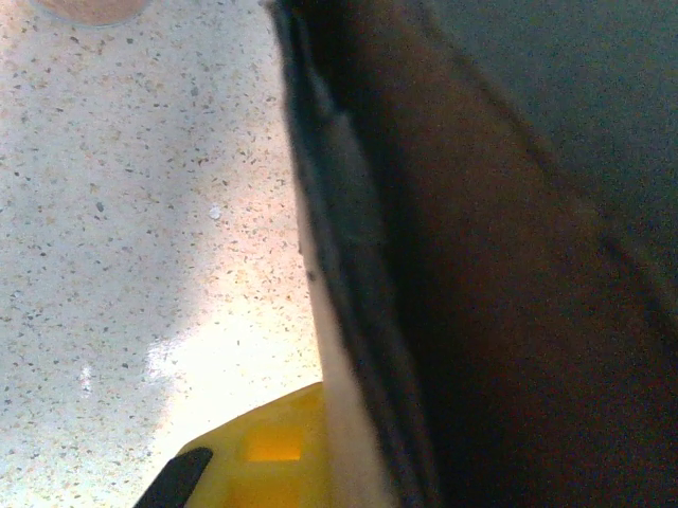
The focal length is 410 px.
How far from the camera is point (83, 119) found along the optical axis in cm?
21.9

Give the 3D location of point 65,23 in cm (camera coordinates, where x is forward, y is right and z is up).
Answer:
(20.5, -13.7, 11.5)

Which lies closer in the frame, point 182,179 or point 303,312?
point 182,179

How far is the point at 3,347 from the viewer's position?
0.785 ft

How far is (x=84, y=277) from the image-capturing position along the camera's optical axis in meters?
0.24

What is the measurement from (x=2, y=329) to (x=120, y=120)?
0.458 ft

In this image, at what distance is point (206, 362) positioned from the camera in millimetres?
288

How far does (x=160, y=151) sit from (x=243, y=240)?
7.3cm

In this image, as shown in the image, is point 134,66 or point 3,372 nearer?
point 134,66

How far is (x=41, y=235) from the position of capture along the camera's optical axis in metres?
0.23

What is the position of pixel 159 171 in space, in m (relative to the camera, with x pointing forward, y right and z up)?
(0.241, -0.105, 0.048)

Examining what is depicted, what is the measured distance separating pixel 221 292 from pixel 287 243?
55 mm

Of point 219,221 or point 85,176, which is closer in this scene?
point 85,176

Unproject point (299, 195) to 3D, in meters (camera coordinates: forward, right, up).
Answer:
(0.274, -0.026, 0.039)

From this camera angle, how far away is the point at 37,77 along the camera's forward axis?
0.21m

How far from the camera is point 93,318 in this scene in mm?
252

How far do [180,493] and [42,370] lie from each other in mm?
253

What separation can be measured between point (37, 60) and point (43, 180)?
2.37 inches

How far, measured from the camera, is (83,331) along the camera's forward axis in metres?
0.25

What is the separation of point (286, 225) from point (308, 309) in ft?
0.22

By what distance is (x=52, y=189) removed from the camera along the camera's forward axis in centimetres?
22.4
